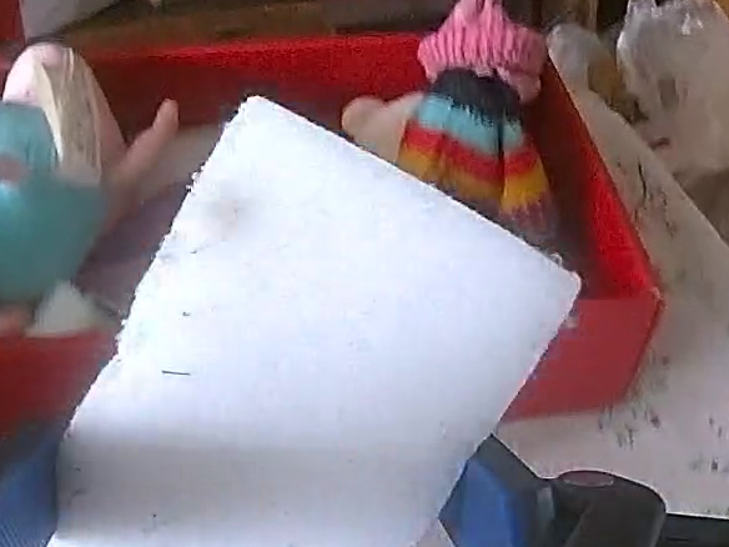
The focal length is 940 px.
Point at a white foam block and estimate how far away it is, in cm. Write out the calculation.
Position in the image: (308, 394)
Edge pixels: (116, 349), (426, 534)
Span in pixels = sqrt((426 - 116)^2 + (534 - 349)^2) = 361 px
Physical span ≈ 5.2 cm
Depth = focal length * physical span / span in pixels = 940 * 5.2 / 361 = 13.5 cm
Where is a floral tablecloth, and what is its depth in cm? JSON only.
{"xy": [684, 417], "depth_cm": 35.6}
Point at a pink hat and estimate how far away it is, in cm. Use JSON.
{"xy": [483, 45], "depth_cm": 39.6}
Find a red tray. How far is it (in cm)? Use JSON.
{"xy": [613, 241], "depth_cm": 35.3}
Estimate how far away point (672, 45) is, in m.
0.70
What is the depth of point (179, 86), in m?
0.45
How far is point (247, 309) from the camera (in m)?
0.13
